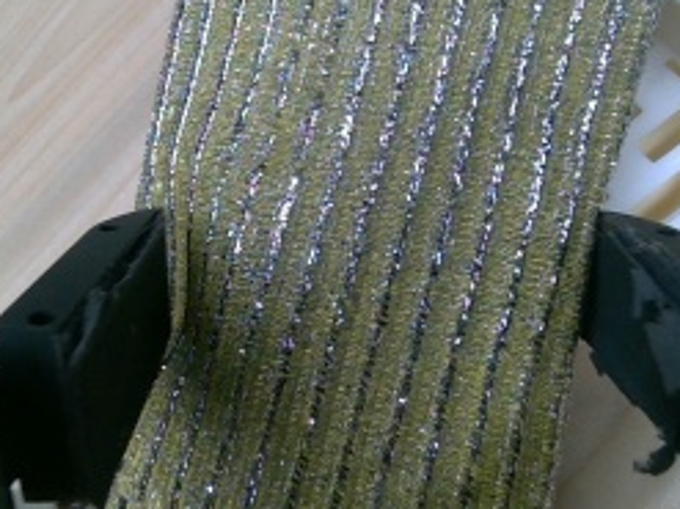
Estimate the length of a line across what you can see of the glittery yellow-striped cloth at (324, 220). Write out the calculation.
Physical size ≈ 7.0 cm
Opposite edges: (143, 185), (583, 272)
Size in the image = √((583 - 143)² + (272 - 185)²) = 449 px
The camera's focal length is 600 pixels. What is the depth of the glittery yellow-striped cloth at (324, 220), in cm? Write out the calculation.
Depth = focal length · physical size / size in the image = 600 · 7.0 / 449 = 9.4 cm
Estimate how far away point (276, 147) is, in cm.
9.2
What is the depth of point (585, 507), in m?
0.115
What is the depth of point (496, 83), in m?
0.088
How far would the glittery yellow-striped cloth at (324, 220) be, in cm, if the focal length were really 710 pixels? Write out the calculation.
Depth = focal length · physical size / size in the image = 710 · 7.0 / 449 = 11.1 cm
